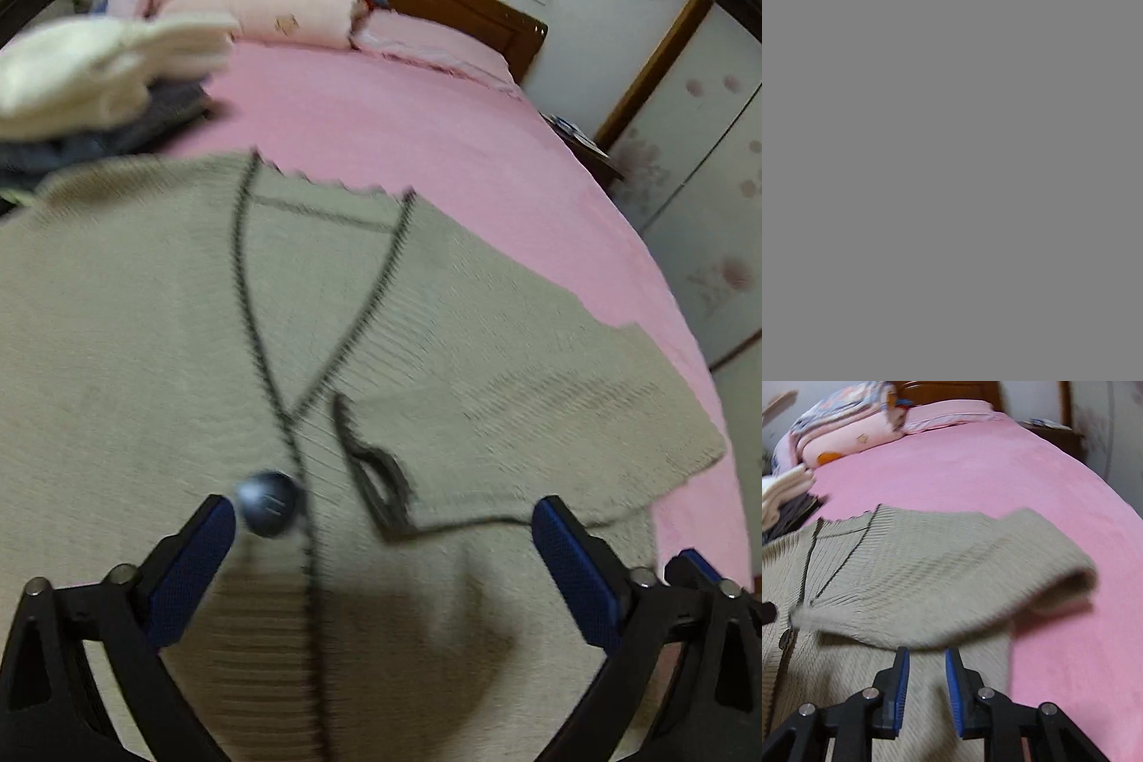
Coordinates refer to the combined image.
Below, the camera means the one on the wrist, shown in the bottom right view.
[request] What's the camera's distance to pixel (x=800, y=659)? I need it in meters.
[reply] 0.178 m
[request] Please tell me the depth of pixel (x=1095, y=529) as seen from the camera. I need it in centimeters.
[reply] 27.5 cm
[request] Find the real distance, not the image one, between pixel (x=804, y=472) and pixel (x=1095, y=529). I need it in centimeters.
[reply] 68.9 cm
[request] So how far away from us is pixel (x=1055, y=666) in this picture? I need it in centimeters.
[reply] 15.1 cm
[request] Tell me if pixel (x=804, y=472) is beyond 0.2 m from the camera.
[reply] yes
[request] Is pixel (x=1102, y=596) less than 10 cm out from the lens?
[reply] no
